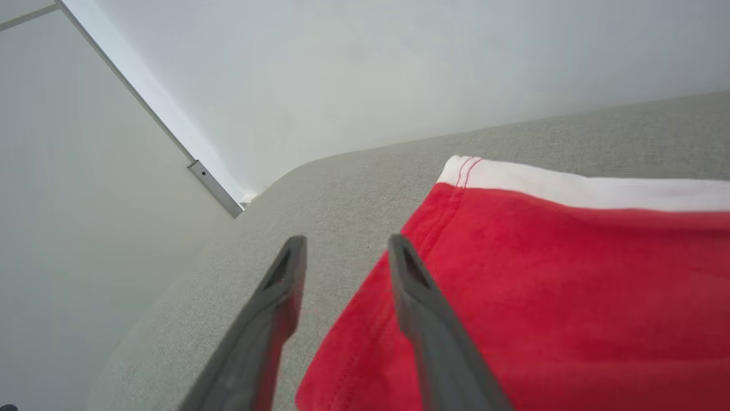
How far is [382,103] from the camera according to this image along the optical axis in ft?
1.817

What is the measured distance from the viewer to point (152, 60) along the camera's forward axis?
750 millimetres

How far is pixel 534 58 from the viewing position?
41.2 cm

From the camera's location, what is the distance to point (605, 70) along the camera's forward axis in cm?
38.3

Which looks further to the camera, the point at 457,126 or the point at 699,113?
the point at 457,126

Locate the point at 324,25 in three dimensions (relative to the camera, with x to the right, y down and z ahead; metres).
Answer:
(-0.063, -0.280, 0.522)

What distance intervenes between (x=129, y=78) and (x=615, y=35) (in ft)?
2.825

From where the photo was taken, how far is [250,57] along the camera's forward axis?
633 millimetres

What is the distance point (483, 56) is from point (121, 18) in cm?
74.0

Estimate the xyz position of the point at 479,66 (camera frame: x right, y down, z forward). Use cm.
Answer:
(15.4, -18.6, 45.0)

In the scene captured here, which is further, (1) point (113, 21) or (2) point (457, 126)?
(1) point (113, 21)

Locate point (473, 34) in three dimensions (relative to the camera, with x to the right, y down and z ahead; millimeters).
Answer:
(139, -219, 431)

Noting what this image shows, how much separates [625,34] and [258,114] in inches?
24.98

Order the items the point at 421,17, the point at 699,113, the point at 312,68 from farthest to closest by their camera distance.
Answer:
the point at 312,68
the point at 421,17
the point at 699,113

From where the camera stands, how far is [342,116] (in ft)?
2.006

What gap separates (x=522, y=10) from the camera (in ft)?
1.282

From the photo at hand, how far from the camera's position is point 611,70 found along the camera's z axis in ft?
1.245

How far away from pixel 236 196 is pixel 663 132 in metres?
0.945

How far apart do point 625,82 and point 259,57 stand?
57.3 cm

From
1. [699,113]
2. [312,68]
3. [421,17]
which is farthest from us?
[312,68]

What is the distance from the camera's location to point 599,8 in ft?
1.164

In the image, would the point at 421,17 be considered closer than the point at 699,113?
No

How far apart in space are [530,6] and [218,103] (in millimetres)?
654
